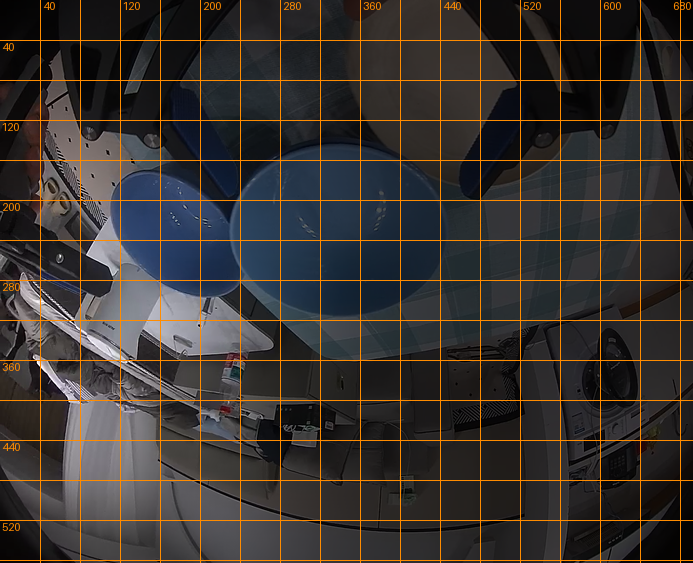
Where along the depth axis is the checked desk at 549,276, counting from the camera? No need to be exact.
Maybe 338 millimeters.
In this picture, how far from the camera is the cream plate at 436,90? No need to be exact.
I'd estimate 173 millimeters.
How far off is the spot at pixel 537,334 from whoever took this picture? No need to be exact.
It's 1271 millimeters away.
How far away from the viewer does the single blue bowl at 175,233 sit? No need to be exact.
278 millimeters or so.
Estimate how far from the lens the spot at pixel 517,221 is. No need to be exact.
Its depth is about 273 millimeters.
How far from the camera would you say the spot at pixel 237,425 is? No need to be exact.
Roughly 1347 millimeters.
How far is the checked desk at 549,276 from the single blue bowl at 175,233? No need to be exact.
Around 544 millimeters, point to point.
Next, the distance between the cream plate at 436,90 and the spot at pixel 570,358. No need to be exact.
It comes to 1620 millimeters.
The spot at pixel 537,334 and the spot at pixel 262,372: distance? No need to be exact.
Straight line: 1493 millimeters.
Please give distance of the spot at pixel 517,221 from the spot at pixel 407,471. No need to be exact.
approx 1782 millimeters
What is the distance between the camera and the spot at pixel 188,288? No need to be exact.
It's about 283 millimeters away.
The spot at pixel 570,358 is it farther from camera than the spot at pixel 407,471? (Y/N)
N
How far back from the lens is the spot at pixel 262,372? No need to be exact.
It's roughly 821 millimeters from the lens.
